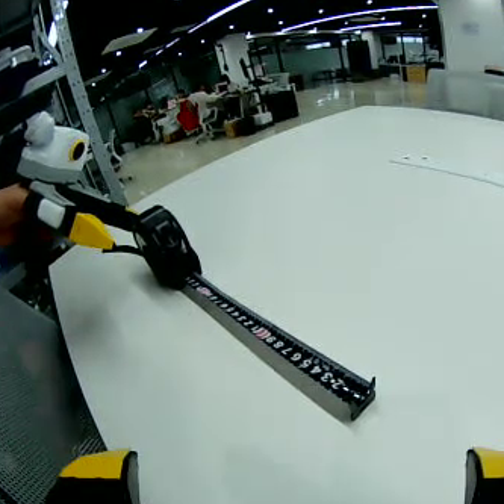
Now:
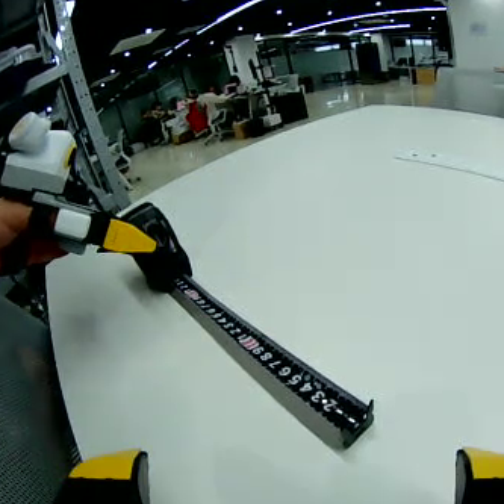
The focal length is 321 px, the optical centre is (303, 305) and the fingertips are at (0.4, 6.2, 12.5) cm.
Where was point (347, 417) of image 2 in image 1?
[353, 393]
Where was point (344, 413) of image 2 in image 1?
[350, 390]
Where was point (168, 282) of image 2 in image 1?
[180, 280]
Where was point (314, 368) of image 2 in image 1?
[322, 353]
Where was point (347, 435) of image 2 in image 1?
[354, 407]
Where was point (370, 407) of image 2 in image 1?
[372, 384]
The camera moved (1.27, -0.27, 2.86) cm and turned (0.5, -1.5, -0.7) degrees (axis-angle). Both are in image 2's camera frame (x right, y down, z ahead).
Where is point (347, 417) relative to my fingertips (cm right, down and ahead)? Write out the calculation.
Same point in image 1: (353, 393)
Lens distortion: too large to triangulate
Depth ~ 16.8 cm
Right of the camera ~ 2.4 cm
Down from the camera ~ 6.2 cm
From the fingertips = (right, down, depth) - fingertips = (2.4, 6.2, 16.8) - (0.4, 6.2, 12.5) = (2.0, 0.0, 4.3) cm
Would closing now pinch that exact spot? no
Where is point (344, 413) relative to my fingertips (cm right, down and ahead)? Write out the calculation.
Same point in image 1: (350, 390)
Lens distortion: too large to triangulate
Depth ~ 17.0 cm
Right of the camera ~ 2.3 cm
Down from the camera ~ 6.0 cm
From the fingertips = (right, down, depth) - fingertips = (2.3, 6.0, 17.0) - (0.4, 6.2, 12.5) = (1.9, -0.2, 4.5) cm
Would closing now pinch that exact spot? no
